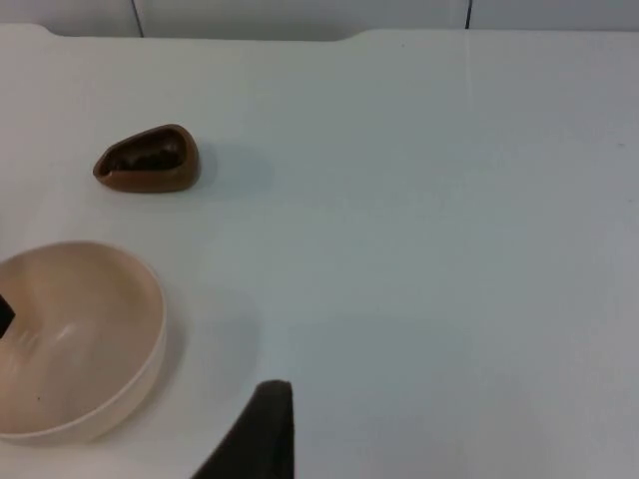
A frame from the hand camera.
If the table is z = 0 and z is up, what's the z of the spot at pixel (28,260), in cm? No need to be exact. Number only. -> 6
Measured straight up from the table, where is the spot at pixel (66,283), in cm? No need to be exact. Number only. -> 4
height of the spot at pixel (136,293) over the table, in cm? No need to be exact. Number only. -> 3
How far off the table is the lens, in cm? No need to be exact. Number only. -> 38
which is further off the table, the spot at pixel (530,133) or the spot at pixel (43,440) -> spot at pixel (43,440)
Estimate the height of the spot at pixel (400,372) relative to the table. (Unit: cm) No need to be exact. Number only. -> 0
